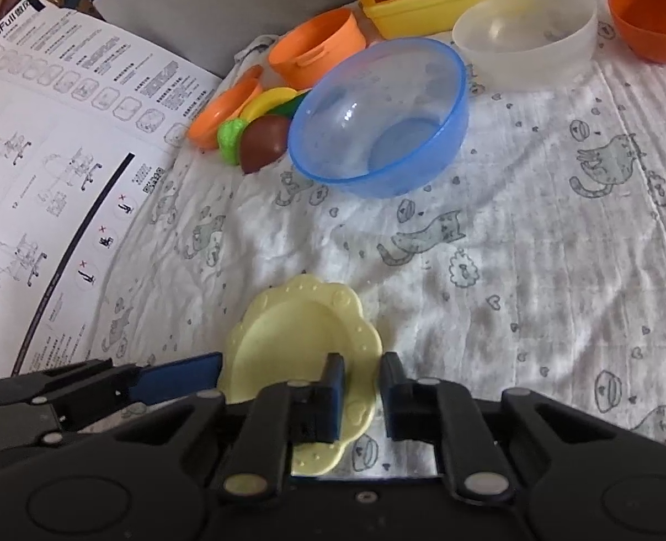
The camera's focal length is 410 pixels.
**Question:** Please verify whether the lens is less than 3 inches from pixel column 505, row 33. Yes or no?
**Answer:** No.

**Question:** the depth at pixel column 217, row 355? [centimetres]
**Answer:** Somewhere near 18.9 centimetres.

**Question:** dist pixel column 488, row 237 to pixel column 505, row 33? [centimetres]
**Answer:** Roughly 15.3 centimetres.

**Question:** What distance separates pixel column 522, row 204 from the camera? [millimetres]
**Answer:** Its depth is about 176 millimetres.

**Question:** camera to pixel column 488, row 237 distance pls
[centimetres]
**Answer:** The depth is 17.7 centimetres.

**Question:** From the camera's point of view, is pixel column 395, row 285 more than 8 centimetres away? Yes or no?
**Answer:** Yes.

